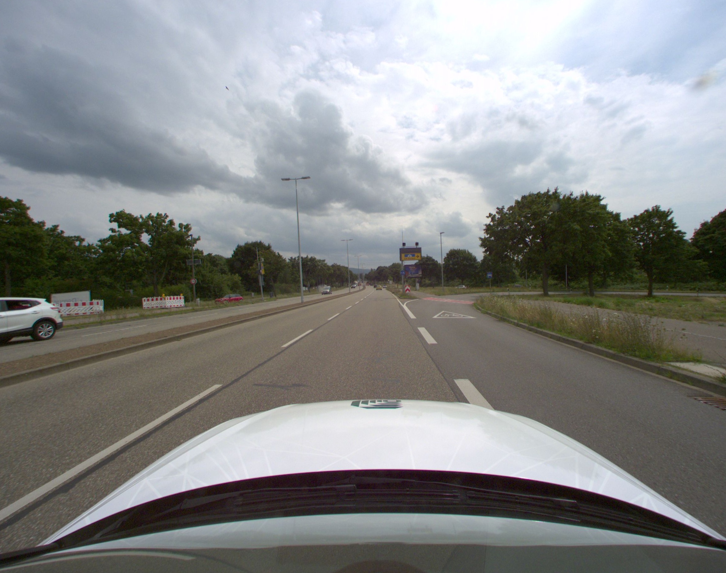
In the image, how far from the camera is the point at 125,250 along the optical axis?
3424cm

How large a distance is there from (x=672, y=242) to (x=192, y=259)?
63643mm

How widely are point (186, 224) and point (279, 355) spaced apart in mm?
39787

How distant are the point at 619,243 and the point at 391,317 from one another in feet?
129

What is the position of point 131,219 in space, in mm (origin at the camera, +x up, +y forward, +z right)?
(7688, 36387, -26770)

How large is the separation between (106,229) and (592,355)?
46778mm

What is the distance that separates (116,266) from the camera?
1442 inches

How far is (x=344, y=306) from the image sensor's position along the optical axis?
22.0 m

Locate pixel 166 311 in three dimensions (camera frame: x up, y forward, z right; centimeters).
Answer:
(-200, 2572, -1608)

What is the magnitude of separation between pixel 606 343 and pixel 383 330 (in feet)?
19.4

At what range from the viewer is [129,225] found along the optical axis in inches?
1449

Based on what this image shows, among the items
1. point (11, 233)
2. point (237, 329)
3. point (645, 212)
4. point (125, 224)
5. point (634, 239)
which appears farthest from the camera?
point (645, 212)

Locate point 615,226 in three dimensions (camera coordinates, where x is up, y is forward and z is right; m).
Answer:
(7.45, 37.74, 32.05)

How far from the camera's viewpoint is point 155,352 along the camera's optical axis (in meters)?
7.52

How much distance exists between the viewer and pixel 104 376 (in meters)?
5.57

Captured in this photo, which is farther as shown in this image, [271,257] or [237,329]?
[271,257]

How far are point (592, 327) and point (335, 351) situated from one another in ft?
19.9

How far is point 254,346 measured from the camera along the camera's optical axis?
796cm

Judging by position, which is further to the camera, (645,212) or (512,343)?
(645,212)

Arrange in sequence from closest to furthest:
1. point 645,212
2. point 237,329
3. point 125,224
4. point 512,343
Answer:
point 512,343
point 237,329
point 125,224
point 645,212

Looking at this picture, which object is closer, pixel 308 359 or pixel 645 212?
pixel 308 359

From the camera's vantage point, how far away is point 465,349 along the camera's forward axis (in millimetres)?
7035

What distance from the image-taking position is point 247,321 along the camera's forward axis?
13496mm
